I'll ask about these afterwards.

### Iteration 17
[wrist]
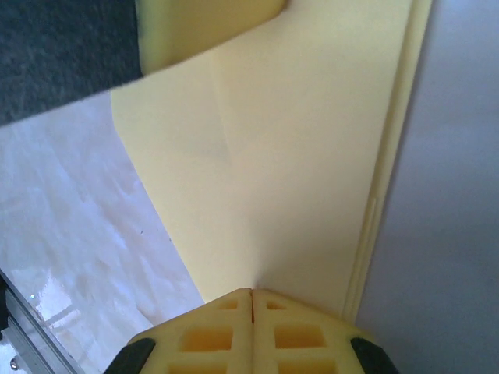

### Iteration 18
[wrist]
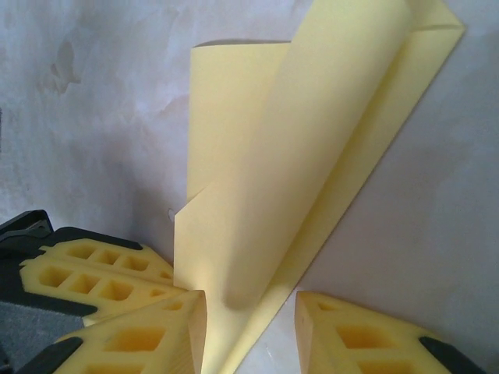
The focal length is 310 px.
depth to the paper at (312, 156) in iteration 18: 8 cm
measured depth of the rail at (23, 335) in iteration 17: 24 cm
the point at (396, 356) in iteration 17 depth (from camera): 7 cm
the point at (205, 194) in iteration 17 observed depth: 10 cm
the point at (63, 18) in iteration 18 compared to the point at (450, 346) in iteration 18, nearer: the point at (450, 346) in iteration 18
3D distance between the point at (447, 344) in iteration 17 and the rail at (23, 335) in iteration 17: 30 cm
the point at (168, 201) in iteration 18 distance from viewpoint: 13 cm
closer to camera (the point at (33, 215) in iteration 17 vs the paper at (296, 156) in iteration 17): the paper at (296, 156) in iteration 17
